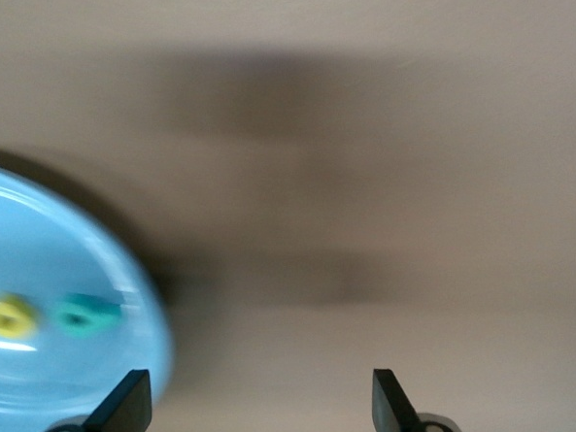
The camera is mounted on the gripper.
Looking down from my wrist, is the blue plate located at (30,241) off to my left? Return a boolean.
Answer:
True
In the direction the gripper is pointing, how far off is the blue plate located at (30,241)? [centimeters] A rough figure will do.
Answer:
3 cm.
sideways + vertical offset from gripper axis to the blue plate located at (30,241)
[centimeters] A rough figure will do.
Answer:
Left: 12 cm / up: 6 cm.
